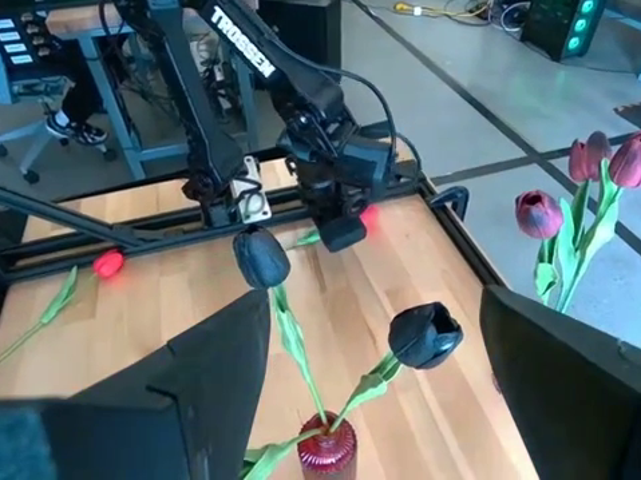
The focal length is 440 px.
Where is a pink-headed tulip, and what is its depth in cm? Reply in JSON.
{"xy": [538, 211], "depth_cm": 31.1}
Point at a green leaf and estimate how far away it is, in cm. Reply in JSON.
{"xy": [289, 325], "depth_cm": 32.7}
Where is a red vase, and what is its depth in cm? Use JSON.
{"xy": [327, 451], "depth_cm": 40.2}
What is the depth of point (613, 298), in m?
1.636
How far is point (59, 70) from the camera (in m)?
1.830
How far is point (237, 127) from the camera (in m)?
2.140
